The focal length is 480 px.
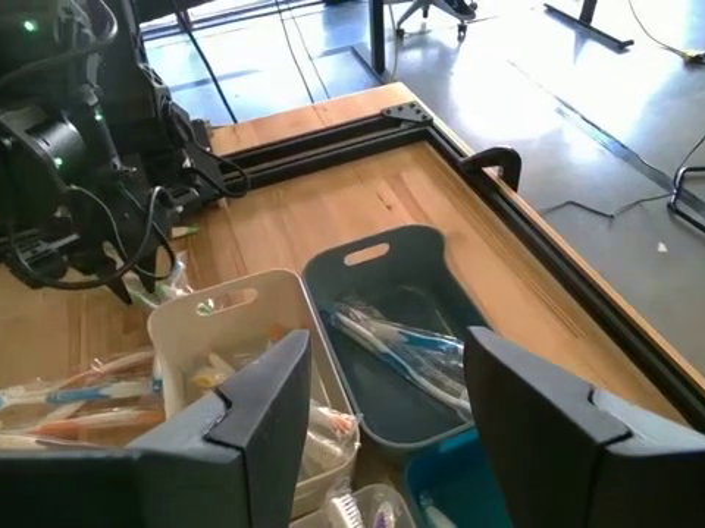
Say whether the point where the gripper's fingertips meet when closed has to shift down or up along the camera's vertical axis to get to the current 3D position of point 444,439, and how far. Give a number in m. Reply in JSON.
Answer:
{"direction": "down", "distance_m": 0.103}

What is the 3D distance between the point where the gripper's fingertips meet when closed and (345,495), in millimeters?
229

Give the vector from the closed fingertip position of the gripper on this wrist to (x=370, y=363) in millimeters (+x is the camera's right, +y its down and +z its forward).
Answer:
(7, 74, 331)

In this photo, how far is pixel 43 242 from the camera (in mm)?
400

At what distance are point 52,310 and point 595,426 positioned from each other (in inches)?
23.33

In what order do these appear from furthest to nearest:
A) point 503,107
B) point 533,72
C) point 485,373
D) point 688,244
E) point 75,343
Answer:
1. point 533,72
2. point 503,107
3. point 688,244
4. point 75,343
5. point 485,373

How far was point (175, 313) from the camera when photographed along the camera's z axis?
42.0 centimetres

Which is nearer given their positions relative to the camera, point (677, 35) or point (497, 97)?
point (497, 97)

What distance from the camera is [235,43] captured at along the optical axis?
300.0 cm

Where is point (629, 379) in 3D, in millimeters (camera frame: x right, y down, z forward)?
(248, 103, 423)

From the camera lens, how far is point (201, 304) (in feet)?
1.43

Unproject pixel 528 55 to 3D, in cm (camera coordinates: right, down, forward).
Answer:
(99.2, -118.3, 267.1)

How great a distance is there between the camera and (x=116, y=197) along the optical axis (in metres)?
0.41

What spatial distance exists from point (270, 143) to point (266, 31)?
278.4cm

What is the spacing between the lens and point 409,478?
32.1 cm

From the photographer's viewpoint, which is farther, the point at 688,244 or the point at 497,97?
the point at 497,97

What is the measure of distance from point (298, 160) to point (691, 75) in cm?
260.2

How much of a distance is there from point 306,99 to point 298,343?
250.4 cm

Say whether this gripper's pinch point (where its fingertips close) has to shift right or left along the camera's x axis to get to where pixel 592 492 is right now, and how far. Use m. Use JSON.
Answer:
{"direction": "right", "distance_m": 0.021}

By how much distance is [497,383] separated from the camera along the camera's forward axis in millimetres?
87

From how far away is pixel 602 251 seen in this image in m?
1.63

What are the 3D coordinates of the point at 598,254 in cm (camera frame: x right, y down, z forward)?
(84.4, -3.2, 162.6)

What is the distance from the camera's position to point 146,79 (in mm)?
513

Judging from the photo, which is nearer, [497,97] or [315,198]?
[315,198]

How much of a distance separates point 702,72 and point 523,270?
8.691 feet

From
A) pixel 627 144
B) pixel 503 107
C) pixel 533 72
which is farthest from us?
pixel 533 72

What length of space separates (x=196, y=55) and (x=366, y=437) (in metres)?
3.12
